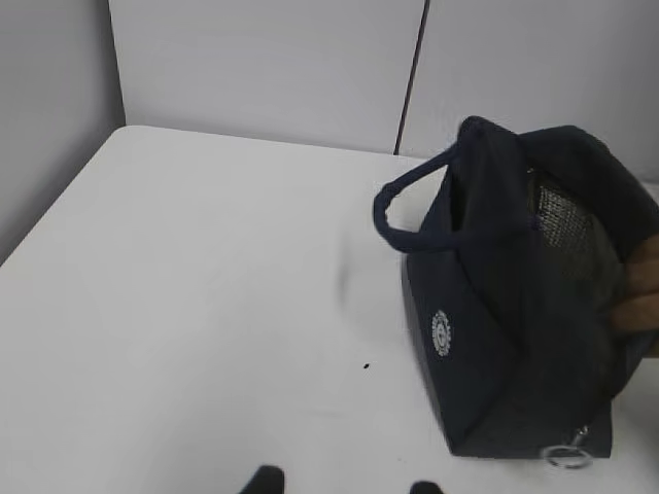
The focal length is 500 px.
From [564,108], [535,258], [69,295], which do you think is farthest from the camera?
[564,108]

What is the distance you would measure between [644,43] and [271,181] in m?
0.46

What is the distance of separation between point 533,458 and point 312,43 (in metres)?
0.48

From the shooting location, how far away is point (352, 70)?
61.7 centimetres

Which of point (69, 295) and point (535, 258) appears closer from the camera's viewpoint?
point (535, 258)

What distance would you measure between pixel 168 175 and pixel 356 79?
0.835 ft

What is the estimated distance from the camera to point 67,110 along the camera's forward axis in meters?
0.57

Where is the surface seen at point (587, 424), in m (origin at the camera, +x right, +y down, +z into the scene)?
(0.170, 0.127, 0.339)

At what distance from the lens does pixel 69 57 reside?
56.0 centimetres

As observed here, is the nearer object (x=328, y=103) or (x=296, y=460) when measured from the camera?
(x=296, y=460)

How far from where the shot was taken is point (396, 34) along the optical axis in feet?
1.92

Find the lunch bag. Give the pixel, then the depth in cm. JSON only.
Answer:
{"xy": [484, 341], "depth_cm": 33.8}

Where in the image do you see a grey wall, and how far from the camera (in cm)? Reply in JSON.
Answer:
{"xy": [258, 62], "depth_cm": 61.4}

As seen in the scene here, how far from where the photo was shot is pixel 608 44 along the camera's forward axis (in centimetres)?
59.0

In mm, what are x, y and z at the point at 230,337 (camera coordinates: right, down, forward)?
(-86, 87, 427)

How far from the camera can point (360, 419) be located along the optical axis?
0.39m

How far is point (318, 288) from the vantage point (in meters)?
0.48

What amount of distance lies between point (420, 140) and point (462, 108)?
0.07 m

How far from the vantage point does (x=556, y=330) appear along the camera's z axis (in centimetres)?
29.5
